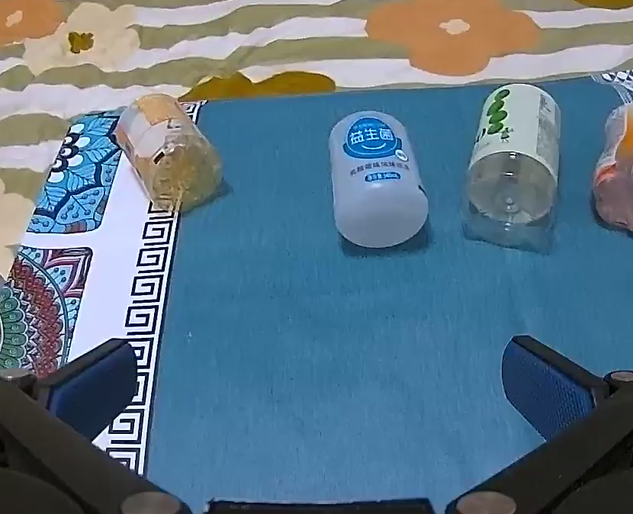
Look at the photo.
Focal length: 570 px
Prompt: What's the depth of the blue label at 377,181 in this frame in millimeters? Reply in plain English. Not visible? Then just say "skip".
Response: It's roughly 340 millimetres from the lens.

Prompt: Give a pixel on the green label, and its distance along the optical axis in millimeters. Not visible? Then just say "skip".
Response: 514,174, 346 millimetres

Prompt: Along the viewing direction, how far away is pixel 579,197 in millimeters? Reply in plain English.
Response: Maybe 393 millimetres.

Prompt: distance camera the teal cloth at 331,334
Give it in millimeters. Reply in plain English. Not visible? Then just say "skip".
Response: That's 347 millimetres.

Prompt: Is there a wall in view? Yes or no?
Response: No

